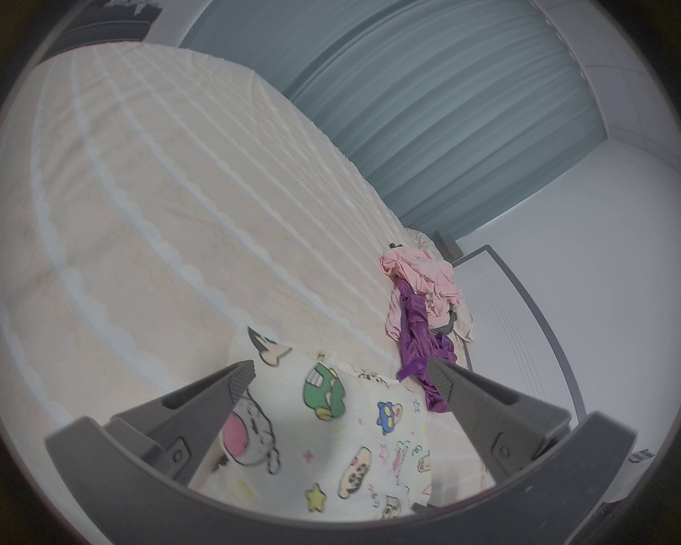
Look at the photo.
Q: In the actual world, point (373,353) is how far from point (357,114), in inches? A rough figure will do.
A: The distance separating point (373,353) and point (357,114) is roughly 56 inches.
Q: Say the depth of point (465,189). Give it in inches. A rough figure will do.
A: The estimated depth of point (465,189) from the camera is 47 inches.
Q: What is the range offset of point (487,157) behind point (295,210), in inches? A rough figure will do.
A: The front-to-back separation from point (295,210) back to point (487,157) is 27 inches.
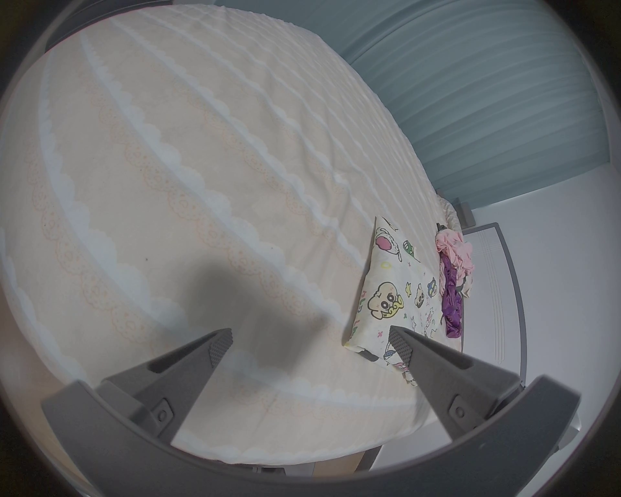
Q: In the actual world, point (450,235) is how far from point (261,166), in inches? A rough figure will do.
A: The distance separating point (450,235) and point (261,166) is roughly 33 inches.
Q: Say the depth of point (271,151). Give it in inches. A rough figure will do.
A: The estimated depth of point (271,151) from the camera is 6 inches.
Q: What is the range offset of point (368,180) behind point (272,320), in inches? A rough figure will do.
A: The front-to-back separation from point (272,320) back to point (368,180) is 6 inches.
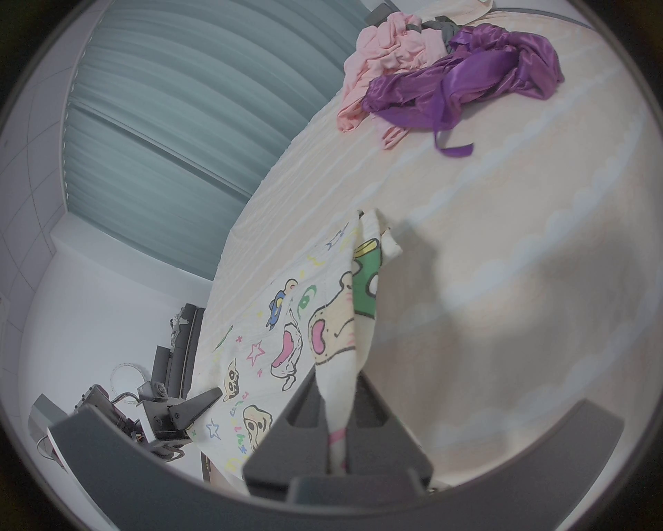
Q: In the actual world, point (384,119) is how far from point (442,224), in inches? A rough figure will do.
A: The distance separating point (384,119) and point (442,224) is roughly 8 inches.
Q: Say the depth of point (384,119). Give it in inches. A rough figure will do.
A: The estimated depth of point (384,119) from the camera is 8 inches.
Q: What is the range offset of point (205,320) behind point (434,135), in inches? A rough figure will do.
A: The front-to-back separation from point (434,135) back to point (205,320) is 26 inches.
